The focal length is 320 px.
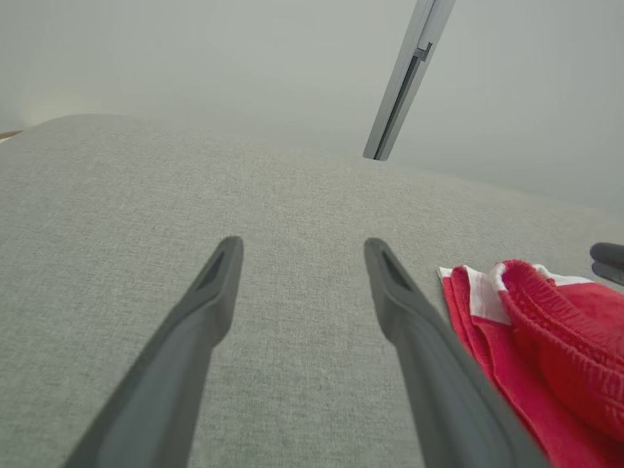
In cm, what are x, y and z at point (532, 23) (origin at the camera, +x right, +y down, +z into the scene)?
(42.2, -40.3, 57.8)

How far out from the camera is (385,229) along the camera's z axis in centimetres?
30.5

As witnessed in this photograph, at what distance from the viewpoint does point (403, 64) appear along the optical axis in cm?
63.5

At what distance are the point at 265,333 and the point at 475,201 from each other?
1.066 feet

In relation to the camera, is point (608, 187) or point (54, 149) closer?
point (54, 149)

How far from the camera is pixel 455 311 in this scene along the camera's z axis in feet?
0.766

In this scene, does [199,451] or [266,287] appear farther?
[266,287]

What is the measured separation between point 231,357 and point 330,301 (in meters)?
0.077

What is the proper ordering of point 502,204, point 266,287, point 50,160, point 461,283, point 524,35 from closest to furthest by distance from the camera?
point 266,287
point 461,283
point 50,160
point 502,204
point 524,35

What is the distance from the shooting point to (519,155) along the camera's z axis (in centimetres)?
74.3

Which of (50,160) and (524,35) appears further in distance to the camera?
(524,35)

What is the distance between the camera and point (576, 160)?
0.744 metres

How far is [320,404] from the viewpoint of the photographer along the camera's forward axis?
17.7cm

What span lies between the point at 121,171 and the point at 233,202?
115mm

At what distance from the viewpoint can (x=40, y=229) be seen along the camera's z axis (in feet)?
0.753

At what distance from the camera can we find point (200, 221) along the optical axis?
0.265m

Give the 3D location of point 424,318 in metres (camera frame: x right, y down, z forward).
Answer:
(0.026, 0.019, 0.074)

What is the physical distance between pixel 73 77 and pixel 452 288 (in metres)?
0.829

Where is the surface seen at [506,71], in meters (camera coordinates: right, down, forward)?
(0.401, -0.336, 0.633)

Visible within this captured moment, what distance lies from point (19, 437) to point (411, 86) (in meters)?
0.748

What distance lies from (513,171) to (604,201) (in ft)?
0.924

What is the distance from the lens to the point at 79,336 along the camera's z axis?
0.177m

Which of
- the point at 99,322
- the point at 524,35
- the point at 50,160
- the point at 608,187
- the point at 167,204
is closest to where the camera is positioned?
the point at 99,322
